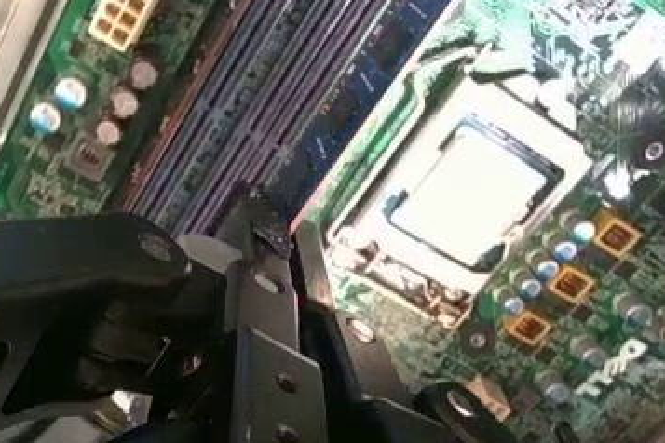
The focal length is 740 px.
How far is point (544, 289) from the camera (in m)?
0.222
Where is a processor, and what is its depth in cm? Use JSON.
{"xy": [466, 196], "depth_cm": 20.5}
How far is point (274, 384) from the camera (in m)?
0.093
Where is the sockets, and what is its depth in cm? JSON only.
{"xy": [246, 36], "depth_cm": 17.9}
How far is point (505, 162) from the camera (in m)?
0.201
